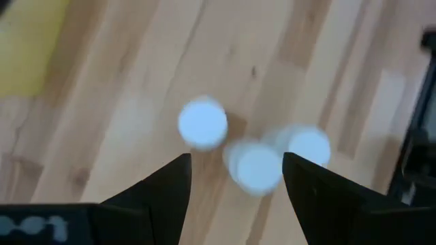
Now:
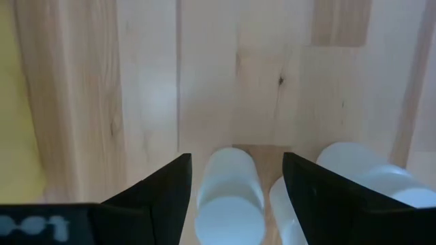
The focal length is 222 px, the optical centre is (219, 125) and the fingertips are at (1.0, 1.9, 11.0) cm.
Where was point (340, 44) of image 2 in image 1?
[294, 63]
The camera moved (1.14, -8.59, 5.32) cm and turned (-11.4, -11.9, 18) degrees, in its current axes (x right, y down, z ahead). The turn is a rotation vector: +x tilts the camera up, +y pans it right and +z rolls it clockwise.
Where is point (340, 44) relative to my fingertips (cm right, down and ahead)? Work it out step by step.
Same point in image 1: (294, 63)
Lens distortion: small
Corrected for the turn = (294, 63) rotated by (11.4, 11.9, -18) degrees = (324, -29)
Parallax in y = -29 − 44 = -73 px
Pixels from centre = -29 − 125 = -154 px
Depth = (focal length × move down − pixels from centre × move ahead) ÷ parallax = (222 × (-8.59) − (-154) × 5.32) ÷ (-73) = (-1906.98 − (-819.28)) ÷ (-73) = -1087.7 ÷ (-73) = 14.9 cm
Right of the camera = (x − centre x) × depth ÷ focal length = (340 − 219) × 14.9 ÷ 222 = 8.1 cm
Down from the camera = (y − centre y) × depth ÷ focal length = (44 − 125) × 14.9 ÷ 222 = -5.4 cm
From the fingertips = (right, down, depth) − fingertips = (8.1, -5.4, 14.9) − (1.0, 1.9, 11.0) = (7.1, -7.3, 3.9) cm
Between the fingers? no
